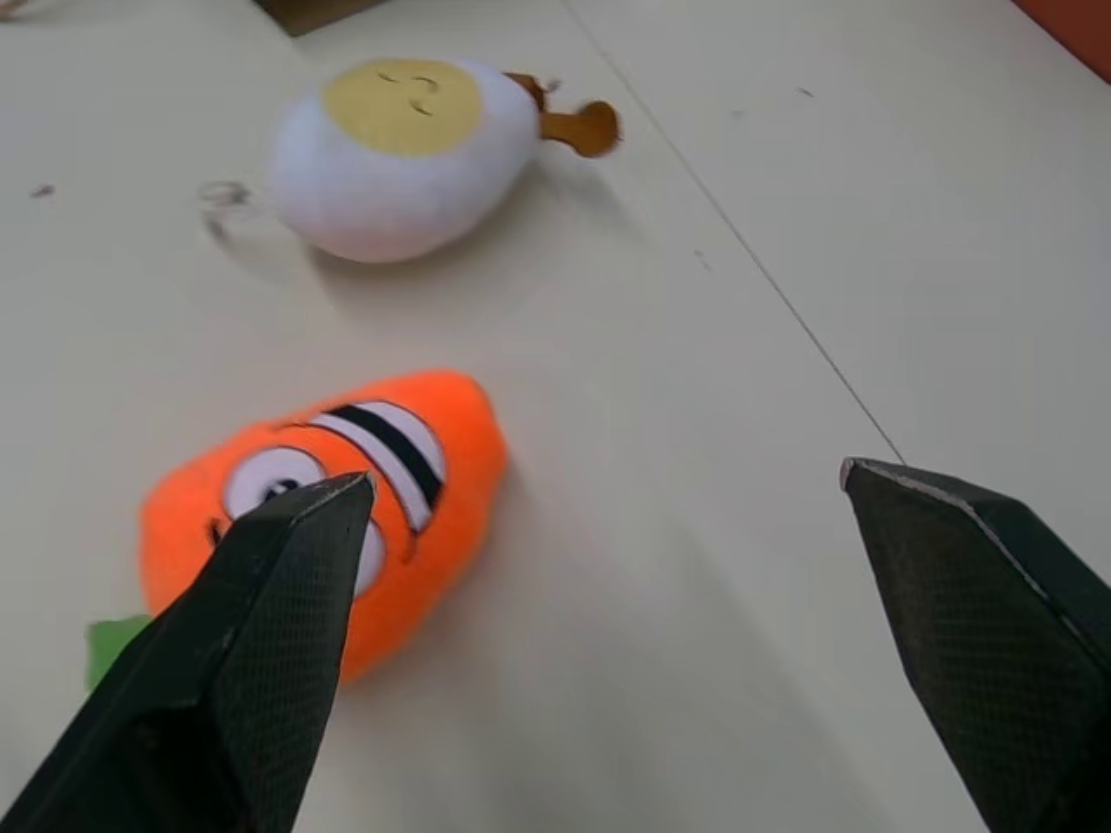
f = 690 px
In reality, the egg toy at x=391, y=160 is 5.9 centimetres wide.
